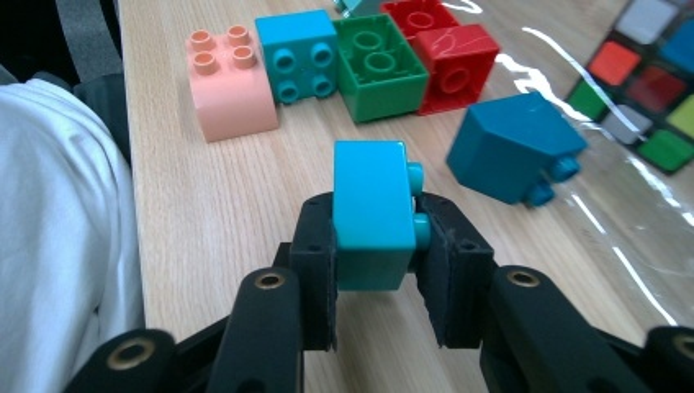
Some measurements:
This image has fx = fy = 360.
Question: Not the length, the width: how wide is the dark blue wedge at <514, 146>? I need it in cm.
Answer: roughly 4.2 centimeters

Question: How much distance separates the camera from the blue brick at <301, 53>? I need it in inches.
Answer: roughly 5.9 inches

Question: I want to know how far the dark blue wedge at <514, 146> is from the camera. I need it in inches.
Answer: roughly 4.8 inches

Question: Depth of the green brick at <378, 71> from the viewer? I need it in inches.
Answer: roughly 5.8 inches

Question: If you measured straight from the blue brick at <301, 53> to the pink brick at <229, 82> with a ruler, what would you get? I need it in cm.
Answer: roughly 3.2 centimeters

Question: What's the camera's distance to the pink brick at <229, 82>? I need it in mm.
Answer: roughly 148 millimeters

